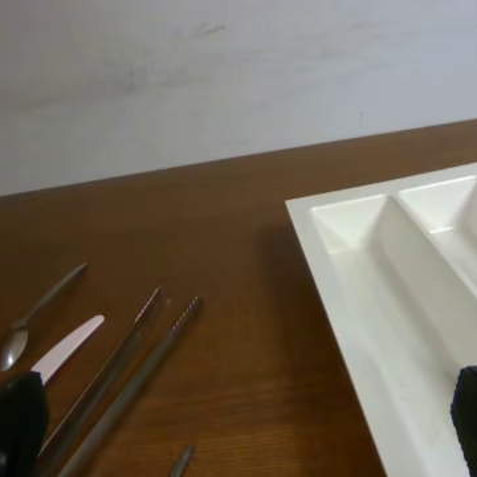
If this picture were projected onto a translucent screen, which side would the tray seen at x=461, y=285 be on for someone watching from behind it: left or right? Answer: left
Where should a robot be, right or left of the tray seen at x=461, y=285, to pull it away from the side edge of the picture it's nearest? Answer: left
